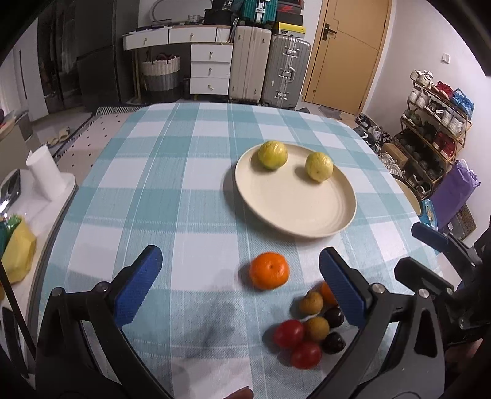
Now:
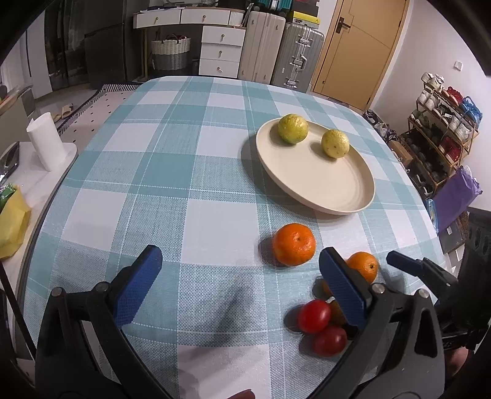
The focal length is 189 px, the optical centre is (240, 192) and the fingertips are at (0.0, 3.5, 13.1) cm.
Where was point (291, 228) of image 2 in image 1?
[265, 257]
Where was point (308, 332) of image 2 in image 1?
[285, 347]
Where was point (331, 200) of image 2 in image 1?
[311, 223]
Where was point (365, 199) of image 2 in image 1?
[346, 219]
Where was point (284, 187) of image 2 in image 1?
[261, 218]
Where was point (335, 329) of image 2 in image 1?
[310, 345]
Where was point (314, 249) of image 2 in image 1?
[288, 274]
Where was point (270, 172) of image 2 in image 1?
[248, 204]
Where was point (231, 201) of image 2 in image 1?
[214, 233]
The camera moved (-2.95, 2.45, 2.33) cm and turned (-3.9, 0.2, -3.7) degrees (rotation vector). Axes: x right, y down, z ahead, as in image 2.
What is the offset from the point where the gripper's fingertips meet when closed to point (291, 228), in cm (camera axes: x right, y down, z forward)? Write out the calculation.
Same point in image 1: (265, 257)
Lens distortion: small
With the camera's turn undone = (265, 257) rotated by (3.9, -0.2, 3.7) degrees = (260, 244)
Parallax in x = 260 - 291 = -31 px
Pixels from centre = 260 - 240 = 20 px
Depth = (focal length * move right - pixels from centre * move ahead) / parallax = (189 * (-2.95) - 20 * 2.33) / (-31) = (-557.55 - 46.6) / (-31) = -604.15 / (-31) = 19.5 cm
Right of the camera ~ 5.4 cm
Down from the camera ~ 3.8 cm
From the fingertips = (right, down, depth) - fingertips = (5.4, 3.8, 19.5) - (0.0, 3.5, 13.1) = (5.4, 0.3, 6.4) cm
Between the fingers? no
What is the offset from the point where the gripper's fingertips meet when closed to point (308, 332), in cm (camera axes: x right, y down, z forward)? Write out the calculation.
Same point in image 1: (285, 347)
Lens distortion: too large to triangulate
Estimated depth ~ 13.5 cm
Right of the camera ~ 6.5 cm
Down from the camera ~ 13.3 cm
From the fingertips = (right, down, depth) - fingertips = (6.5, 13.3, 13.5) - (0.0, 3.5, 13.1) = (6.5, 9.8, 0.4) cm
Between the fingers? no
